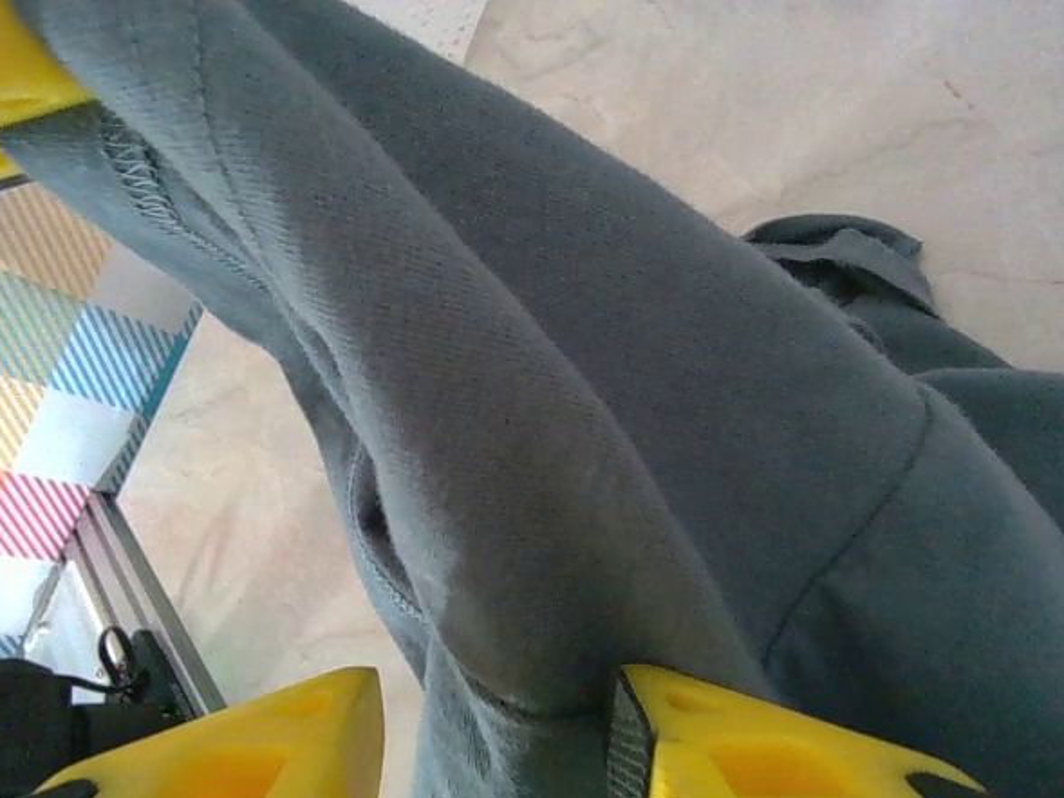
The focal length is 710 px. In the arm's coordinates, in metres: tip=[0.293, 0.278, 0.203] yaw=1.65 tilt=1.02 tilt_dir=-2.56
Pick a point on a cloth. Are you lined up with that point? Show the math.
Cloth: at (613, 446)
Where the gripper would land if it went straight down: (494, 703)
Gap right in the picture ≈ 0.025 m
Gap up in the picture ≈ 0.027 m
Picture right, in the arm's axes = (cos(yaw), sin(yaw)) = (cos(1.65), sin(1.65)) = (-0.079, 0.997)
Picture up, in the arm's axes = (-sin(yaw), cos(yaw)) = (-0.997, -0.079)
Move = gap right × picture right + gap up × picture up = 0.025 × (-0.079, 0.997) + 0.027 × (-0.997, -0.079) = (-0.029, 0.023) m
Target = tip + move = (0.293, 0.278) + (-0.029, 0.023) = (0.264, 0.301) m
Distance to move = √((-0.029)² + 0.023²) = 0.037 m
Lined up (within 0.02 m)? 0.037 ≥ 0.02, so no
